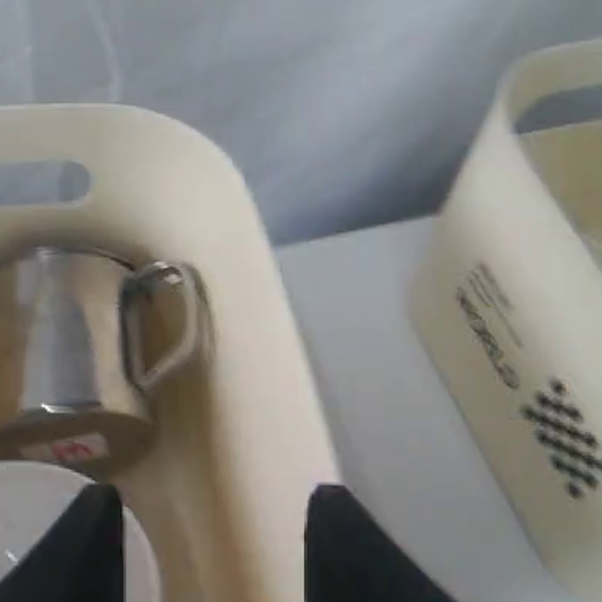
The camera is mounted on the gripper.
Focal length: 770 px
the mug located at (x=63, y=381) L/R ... Left
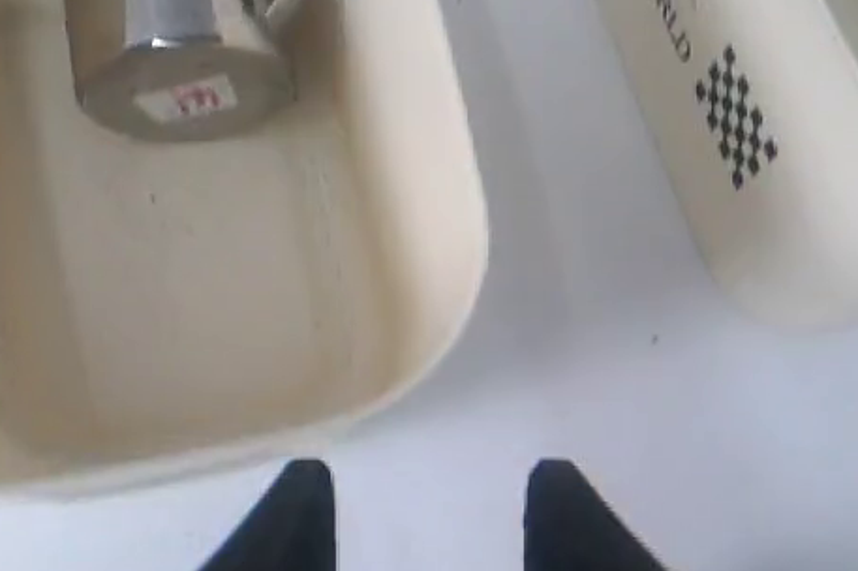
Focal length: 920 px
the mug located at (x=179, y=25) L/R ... Left
